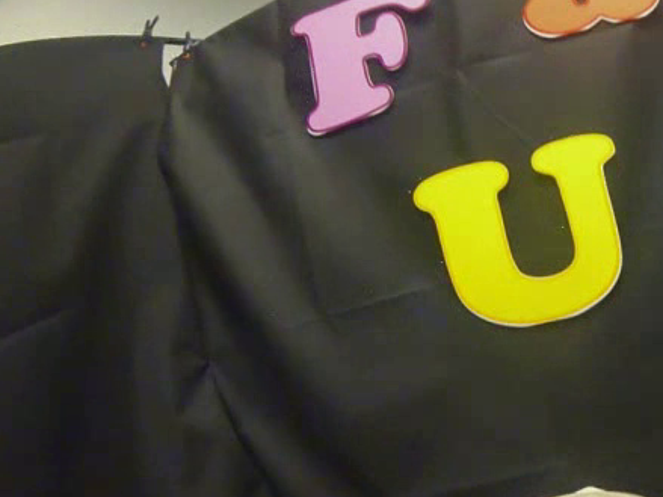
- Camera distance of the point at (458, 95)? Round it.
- 0.73 m
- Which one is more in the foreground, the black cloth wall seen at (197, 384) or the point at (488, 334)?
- the point at (488, 334)
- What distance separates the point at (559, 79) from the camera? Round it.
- 0.66 m
